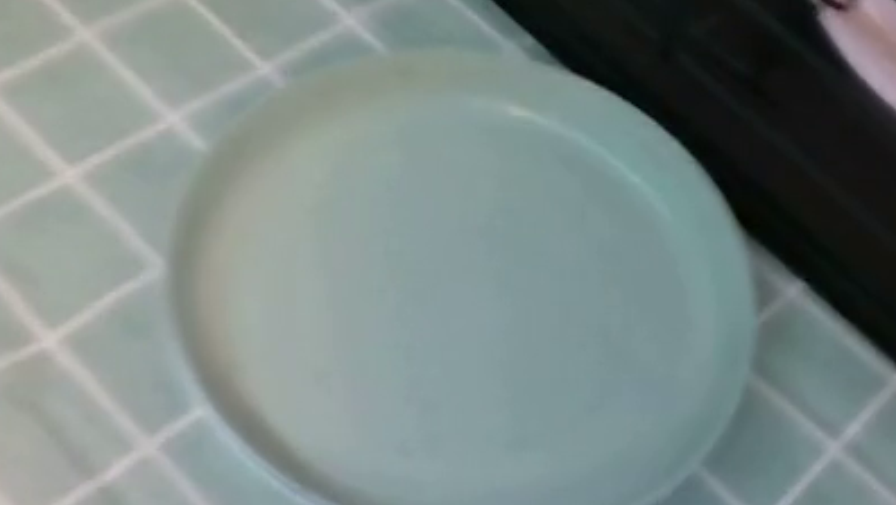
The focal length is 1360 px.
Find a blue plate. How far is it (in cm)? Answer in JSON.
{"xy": [462, 286], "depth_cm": 45.9}
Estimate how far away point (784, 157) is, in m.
0.502
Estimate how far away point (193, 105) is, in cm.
48.9
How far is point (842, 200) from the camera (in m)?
0.493
